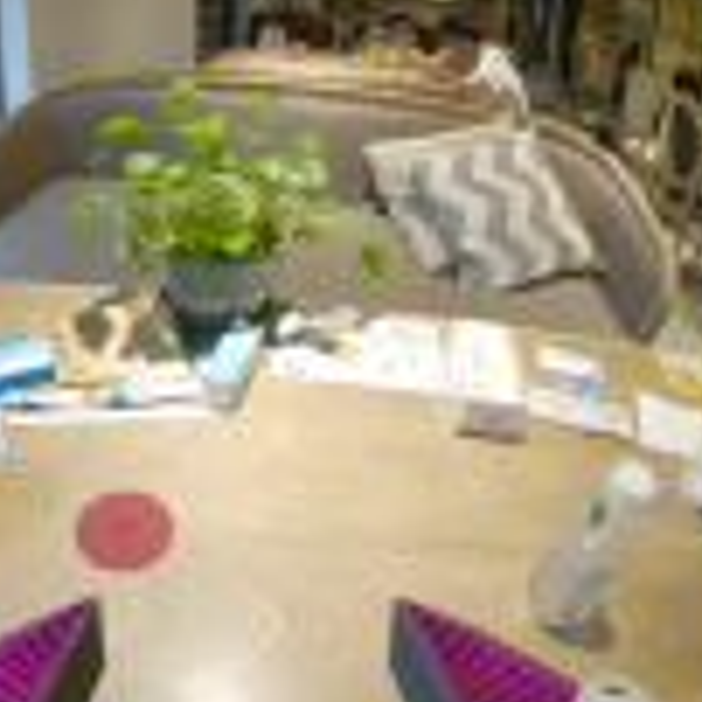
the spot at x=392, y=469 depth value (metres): 0.605
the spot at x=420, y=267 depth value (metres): 1.449
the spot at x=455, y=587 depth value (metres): 0.498
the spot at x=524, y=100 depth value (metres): 2.414
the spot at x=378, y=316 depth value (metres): 0.838
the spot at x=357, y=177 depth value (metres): 1.646
